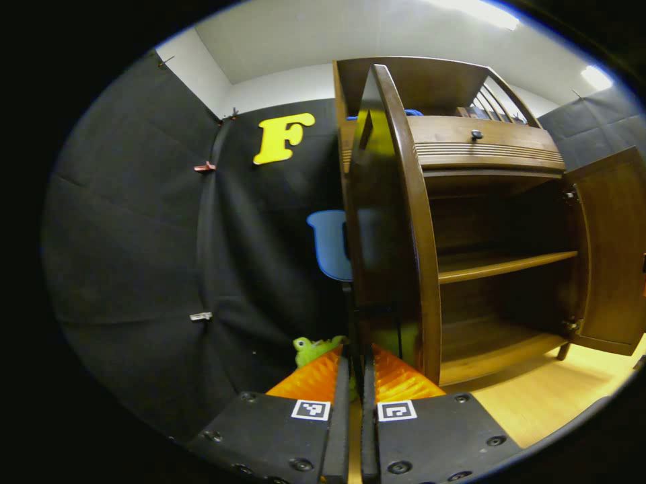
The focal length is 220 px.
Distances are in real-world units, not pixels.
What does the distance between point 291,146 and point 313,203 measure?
0.353 meters

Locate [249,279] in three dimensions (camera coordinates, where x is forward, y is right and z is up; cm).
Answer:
(84.0, -30.4, -17.0)

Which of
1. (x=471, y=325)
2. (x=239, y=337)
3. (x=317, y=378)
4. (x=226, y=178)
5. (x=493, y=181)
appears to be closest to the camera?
(x=317, y=378)

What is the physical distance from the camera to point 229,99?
1.079m

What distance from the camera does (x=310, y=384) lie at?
0.080 metres

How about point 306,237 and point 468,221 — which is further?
point 306,237

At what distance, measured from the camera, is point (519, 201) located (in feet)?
1.572

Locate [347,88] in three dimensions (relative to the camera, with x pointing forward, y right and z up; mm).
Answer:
(646, 64, 693)

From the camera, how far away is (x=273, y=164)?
894 millimetres

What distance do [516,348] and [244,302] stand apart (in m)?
0.968

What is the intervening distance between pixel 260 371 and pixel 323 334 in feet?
1.233

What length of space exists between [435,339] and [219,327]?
92.7cm

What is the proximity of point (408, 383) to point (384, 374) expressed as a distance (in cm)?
1.6

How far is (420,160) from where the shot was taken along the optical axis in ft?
1.131

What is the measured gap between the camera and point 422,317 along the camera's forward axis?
9.9 cm

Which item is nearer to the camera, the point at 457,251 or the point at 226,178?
the point at 457,251

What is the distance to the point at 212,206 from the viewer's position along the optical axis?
2.820 ft

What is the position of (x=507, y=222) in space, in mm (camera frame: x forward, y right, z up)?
(545, 633, 83)

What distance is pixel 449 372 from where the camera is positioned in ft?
1.129

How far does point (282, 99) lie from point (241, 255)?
105.4 cm

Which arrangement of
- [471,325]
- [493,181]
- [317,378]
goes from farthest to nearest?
[471,325], [493,181], [317,378]

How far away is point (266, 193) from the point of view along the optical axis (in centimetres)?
87.1

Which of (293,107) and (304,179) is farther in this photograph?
(293,107)
